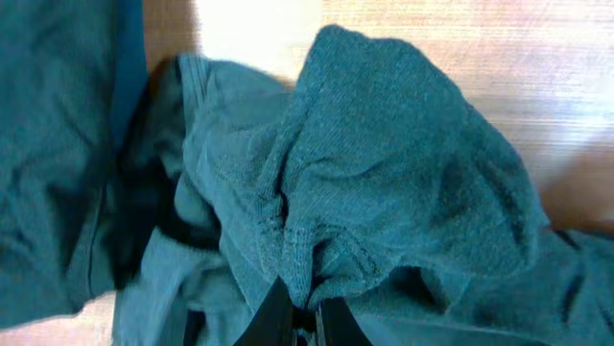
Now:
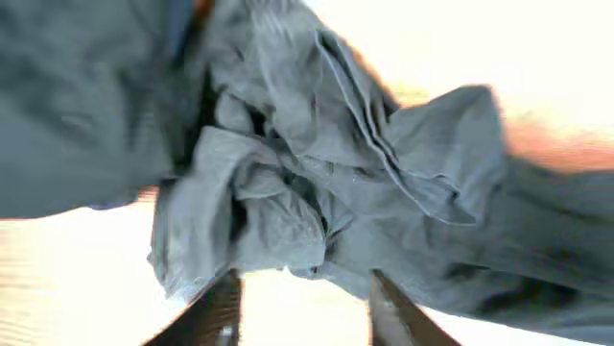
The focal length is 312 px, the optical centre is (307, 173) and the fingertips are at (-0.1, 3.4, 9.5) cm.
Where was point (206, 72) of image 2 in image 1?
[157, 156]
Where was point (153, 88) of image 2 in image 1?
[93, 195]
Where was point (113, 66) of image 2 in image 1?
[46, 180]
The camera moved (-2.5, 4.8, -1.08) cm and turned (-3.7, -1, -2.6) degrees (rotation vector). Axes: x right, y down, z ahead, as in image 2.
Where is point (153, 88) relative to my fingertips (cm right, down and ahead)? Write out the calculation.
Same point in image 1: (93, 195)
Lens distortion: small
Without the rotation = (93, 195) rotated by (3.7, 1, 2.6) degrees = (101, 165)
Parallax in y = 165 - 88 = 77 px
Pixels from centre = 165 - 173 = -8 px
Depth = (focal length * move down - pixels from centre * move ahead) / parallax = (312 * 4.8 - (-8) * (-1.08)) / 77 = (1497.6 - 8.64) / 77 = 1488.96 / 77 = 19.3 cm
Right of the camera = (x - centre x) * depth / focal length = (153 - 307) * 19.3 / 312 = -9.5 cm
Down from the camera = (y - centre y) * depth / focal length = (88 - 173) * 19.3 / 312 = -5.3 cm
From the fingertips = (right, down, depth) - fingertips = (-9.5, -5.3, 19.3) - (-0.1, 3.4, 9.5) = (-9.4, -8.7, 9.8) cm
Between the fingers? no
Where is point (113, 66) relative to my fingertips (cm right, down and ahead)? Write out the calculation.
Same point in image 1: (46, 180)
Lens distortion: small
Without the rotation = (46, 180) rotated by (3.7, 1, 2.6) degrees = (55, 148)
Parallax in y = 148 - 66 = 82 px
Pixels from centre = 148 - 173 = -25 px
Depth = (focal length * move down - pixels from centre * move ahead) / parallax = (312 * 4.8 - (-25) * (-1.08)) / 82 = (1497.6 - 27) / 82 = 1470.6 / 82 = 17.9 cm
Right of the camera = (x - centre x) * depth / focal length = (113 - 307) * 17.9 / 312 = -11.1 cm
Down from the camera = (y - centre y) * depth / focal length = (66 - 173) * 17.9 / 312 = -6.1 cm
From the fingertips = (right, down, depth) - fingertips = (-11.1, -6.1, 17.9) - (-0.1, 3.4, 9.5) = (-11.0, -9.5, 8.4) cm
Between the fingers? no
